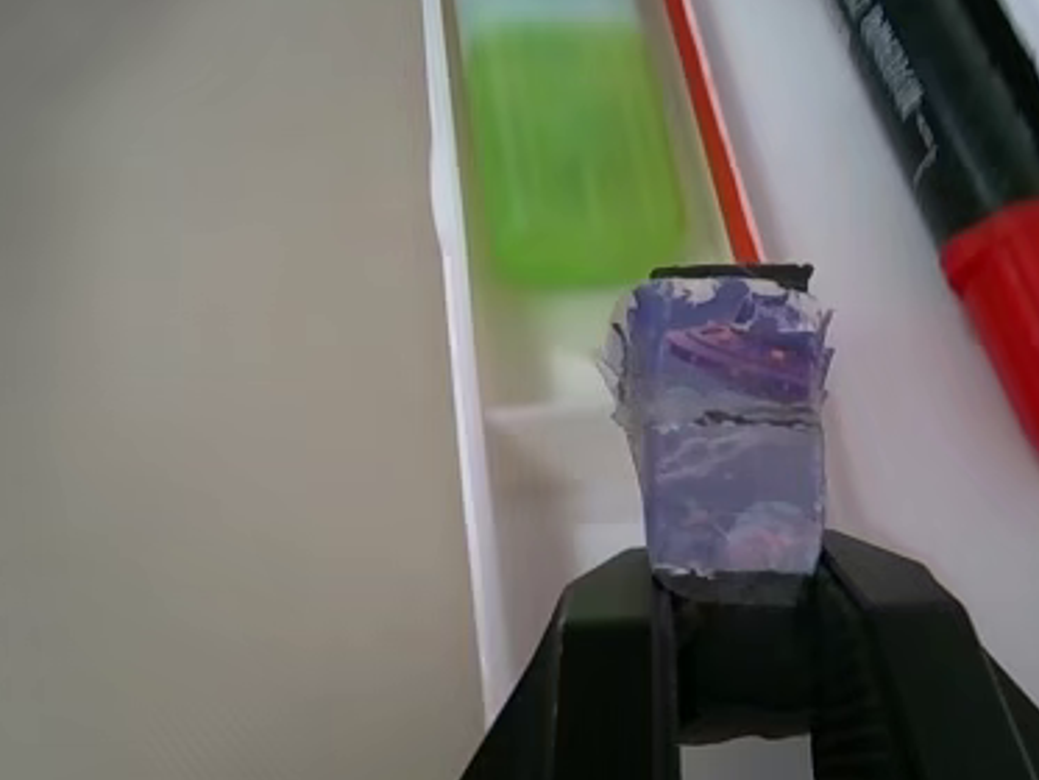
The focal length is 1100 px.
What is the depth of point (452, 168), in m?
0.150
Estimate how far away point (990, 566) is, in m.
0.137
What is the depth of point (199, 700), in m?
0.126
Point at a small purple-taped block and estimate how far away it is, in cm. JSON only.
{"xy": [731, 424], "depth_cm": 9.2}
